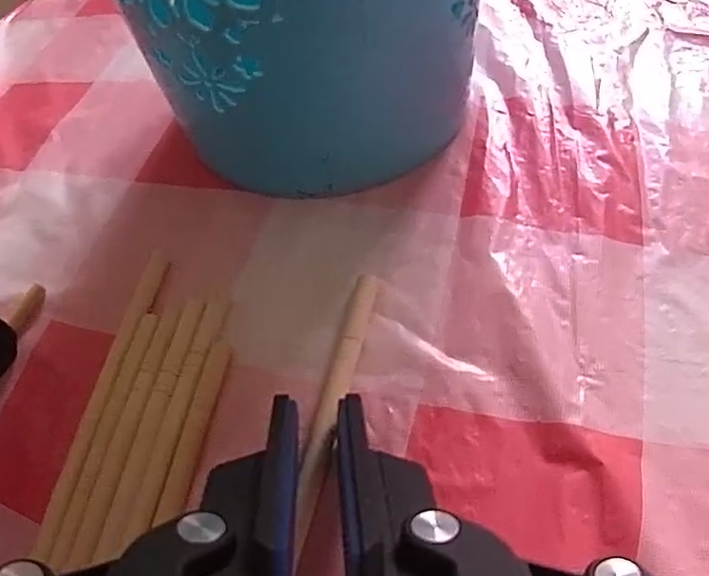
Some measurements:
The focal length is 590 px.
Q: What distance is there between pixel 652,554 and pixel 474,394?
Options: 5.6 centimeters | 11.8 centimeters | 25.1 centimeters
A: 5.6 centimeters
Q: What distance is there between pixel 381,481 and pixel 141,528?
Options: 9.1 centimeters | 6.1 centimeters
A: 6.1 centimeters
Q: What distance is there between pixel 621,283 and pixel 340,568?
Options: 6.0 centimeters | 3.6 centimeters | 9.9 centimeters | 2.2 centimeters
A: 9.9 centimeters
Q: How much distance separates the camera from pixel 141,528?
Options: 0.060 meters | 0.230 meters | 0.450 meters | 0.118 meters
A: 0.118 meters
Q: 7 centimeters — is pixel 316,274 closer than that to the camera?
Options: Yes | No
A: No
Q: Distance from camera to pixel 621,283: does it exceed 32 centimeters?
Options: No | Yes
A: No
